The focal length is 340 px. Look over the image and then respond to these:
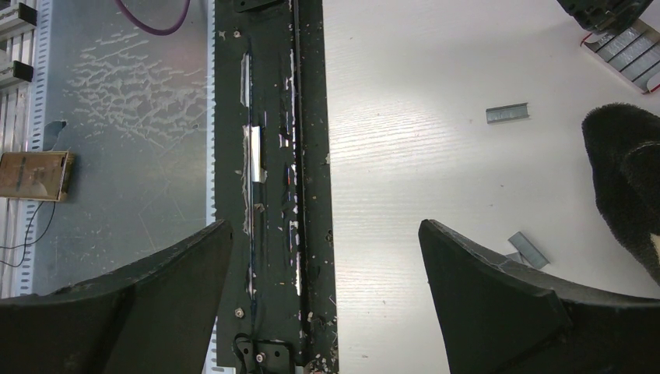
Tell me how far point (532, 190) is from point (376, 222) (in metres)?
0.150

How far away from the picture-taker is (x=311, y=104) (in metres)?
0.400

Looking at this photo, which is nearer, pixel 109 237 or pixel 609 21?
pixel 609 21

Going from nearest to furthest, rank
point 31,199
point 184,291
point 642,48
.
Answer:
point 184,291 < point 642,48 < point 31,199

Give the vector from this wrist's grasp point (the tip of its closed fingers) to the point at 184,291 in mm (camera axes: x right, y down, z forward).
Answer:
(-41, 14, -50)

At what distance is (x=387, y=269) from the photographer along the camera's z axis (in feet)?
1.133

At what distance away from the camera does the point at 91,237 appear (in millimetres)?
490

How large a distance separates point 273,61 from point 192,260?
36.2cm

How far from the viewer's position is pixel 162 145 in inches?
18.21

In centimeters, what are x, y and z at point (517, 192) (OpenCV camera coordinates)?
(17.7, 0.4, 31.2)

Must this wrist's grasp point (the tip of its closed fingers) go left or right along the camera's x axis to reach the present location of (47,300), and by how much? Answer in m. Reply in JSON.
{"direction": "left", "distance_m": 0.050}

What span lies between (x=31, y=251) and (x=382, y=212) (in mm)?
565

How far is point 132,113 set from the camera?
19.26 inches

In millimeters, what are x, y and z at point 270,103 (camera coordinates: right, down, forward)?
(-71, -104, 413)

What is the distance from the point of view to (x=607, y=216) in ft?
0.753

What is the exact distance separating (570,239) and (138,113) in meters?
0.547

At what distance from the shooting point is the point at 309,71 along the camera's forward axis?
406 mm

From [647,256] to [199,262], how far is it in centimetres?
26.1

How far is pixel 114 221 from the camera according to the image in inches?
18.80

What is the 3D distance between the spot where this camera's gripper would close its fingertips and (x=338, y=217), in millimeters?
221

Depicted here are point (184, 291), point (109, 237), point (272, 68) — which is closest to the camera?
point (184, 291)

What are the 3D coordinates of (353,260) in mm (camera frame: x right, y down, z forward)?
(27, 77, 359)

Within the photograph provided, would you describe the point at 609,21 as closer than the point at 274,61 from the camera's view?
Yes

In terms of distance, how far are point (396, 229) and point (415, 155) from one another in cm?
7.9

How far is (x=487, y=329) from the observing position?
3.43 inches

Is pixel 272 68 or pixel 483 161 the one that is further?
pixel 272 68

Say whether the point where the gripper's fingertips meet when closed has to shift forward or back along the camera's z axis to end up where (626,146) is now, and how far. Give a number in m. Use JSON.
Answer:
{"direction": "forward", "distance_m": 0.062}
